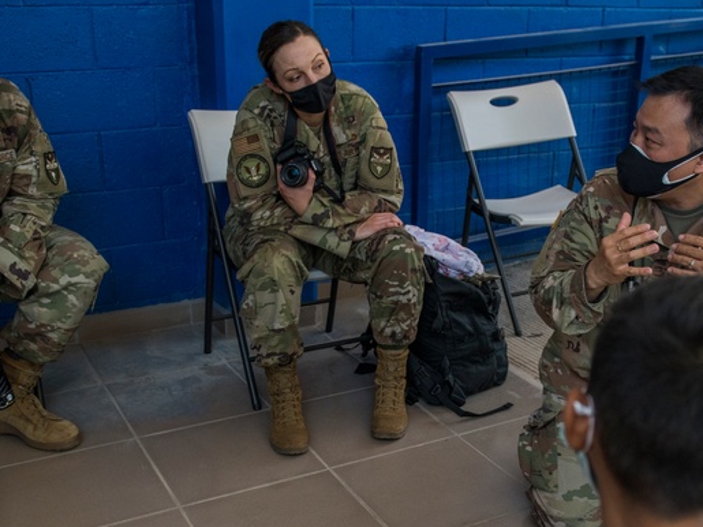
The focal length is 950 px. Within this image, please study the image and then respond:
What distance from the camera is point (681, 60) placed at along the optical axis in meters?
4.84

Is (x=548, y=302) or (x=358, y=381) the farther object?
(x=358, y=381)

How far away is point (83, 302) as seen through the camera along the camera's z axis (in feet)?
9.65

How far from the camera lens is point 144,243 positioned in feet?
11.9

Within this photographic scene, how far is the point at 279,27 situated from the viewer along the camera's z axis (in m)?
2.93

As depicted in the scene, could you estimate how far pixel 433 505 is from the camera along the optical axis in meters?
2.51

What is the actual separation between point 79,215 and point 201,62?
2.32 ft

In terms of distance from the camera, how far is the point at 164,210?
364 cm

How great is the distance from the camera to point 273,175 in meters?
3.04

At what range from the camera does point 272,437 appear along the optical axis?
9.31 ft

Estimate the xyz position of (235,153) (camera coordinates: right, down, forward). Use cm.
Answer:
(-36, -34, 303)

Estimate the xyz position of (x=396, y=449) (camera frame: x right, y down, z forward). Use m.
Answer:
(0.14, 0.56, 2.84)

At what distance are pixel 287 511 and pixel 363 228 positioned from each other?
0.94m

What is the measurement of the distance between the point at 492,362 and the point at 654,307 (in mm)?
2262

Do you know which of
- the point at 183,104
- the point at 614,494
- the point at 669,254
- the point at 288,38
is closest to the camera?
the point at 614,494

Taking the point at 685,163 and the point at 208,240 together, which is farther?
the point at 208,240

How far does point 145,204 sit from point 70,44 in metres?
0.62

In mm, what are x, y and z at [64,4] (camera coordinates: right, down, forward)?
(-950, -856, 3284)

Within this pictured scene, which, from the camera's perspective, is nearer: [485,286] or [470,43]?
[485,286]

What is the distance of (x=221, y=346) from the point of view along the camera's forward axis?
3.62 meters

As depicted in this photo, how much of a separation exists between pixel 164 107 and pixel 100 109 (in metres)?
0.23

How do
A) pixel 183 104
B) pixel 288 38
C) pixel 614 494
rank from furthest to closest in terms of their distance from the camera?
pixel 183 104, pixel 288 38, pixel 614 494

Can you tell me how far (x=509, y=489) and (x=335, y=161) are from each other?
3.97ft
